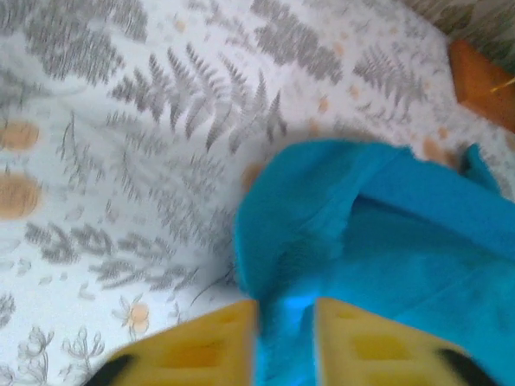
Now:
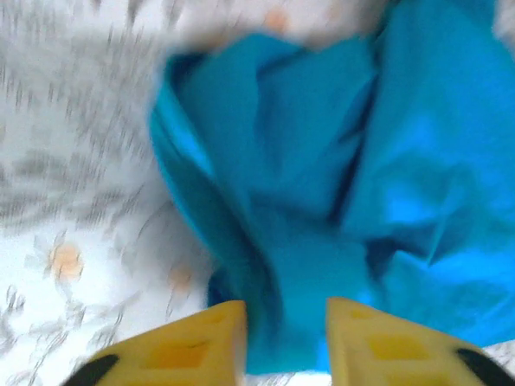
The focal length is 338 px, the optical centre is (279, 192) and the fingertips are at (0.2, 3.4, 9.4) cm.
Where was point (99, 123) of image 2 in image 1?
[176, 217]
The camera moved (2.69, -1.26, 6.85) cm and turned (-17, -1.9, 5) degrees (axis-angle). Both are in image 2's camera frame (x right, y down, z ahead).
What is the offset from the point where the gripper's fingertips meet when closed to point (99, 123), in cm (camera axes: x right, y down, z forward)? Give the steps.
Same point in image 1: (176, 217)
Lens distortion: small
Without the rotation = (176, 217) rotated by (17, 1.9, -5) degrees = (185, 124)
Disparity in x = 185 − 99 = 86 px
Pixels from centre = 185 − 279 = -94 px
Depth = (focal length × move right − pixels from centre × move ahead) / disparity = (338 × 2.69 − (-94) × 6.85) / 86 = (909.22 − (-643.9)) / 86 = 1553.12 / 86 = 18.1 cm
Right of the camera = (x − centre x) × depth / focal length = (99 − 279) × 18.1 / 338 = -9.6 cm
Down from the camera = (y − centre y) × depth / focal length = (123 − 192) × 18.1 / 338 = -3.7 cm
Offset = (right, down, depth) − fingertips = (-9.6, -3.7, 18.1) − (0.2, 3.4, 9.4) = (-9.8, -7.1, 8.7) cm
Would the fingertips close on that exact spot? no
